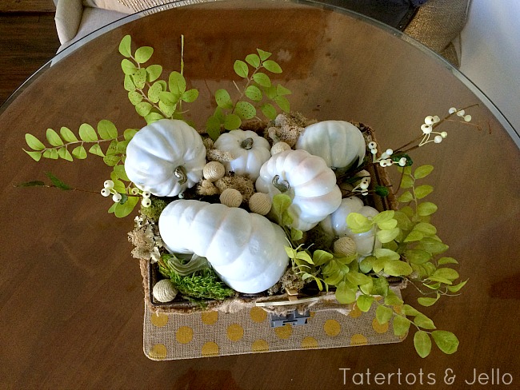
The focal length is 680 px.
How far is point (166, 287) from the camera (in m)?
0.862
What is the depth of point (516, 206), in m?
1.108
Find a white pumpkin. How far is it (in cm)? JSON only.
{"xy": [226, 241], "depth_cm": 79.7}
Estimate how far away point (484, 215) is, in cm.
110.1
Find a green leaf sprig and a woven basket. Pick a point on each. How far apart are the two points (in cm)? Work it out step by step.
Green leaf sprig: pixel (249, 95), depth ≈ 95.0 cm
Woven basket: pixel (270, 300), depth ≈ 87.2 cm
Difference in the image plane ≈ 27.7 cm
Depth difference = 95.0 - 87.2 = 7.8 cm
Distance = sqrt(difference in the image plane^2 + depth difference^2) = sqrt(27.7^2 + 7.8^2) = 28.8 cm
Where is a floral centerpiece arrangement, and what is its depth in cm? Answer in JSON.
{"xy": [267, 199], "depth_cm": 85.1}
